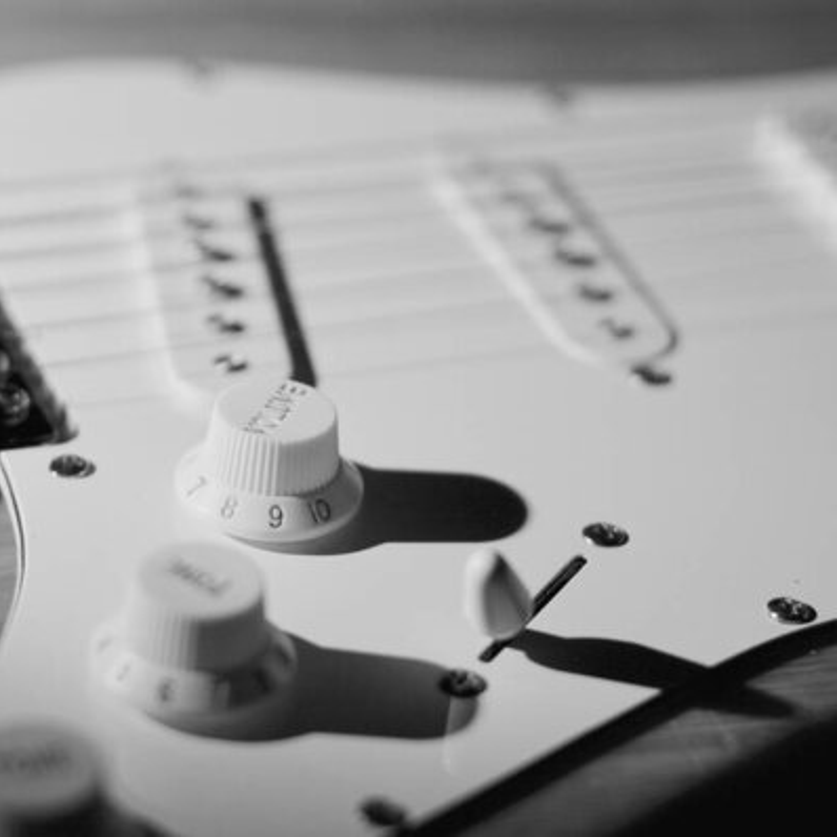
I'm curious how wide the knob number scale at (272,465) is. 2.3 centimeters
Before I pick it up, is the tone knob at (196,642) wider than 5 centimeters? Return a boolean. false
Quick check: how far is the tone knob at (196,642) from the single coil pickup at (558,261)? 14.2 centimeters
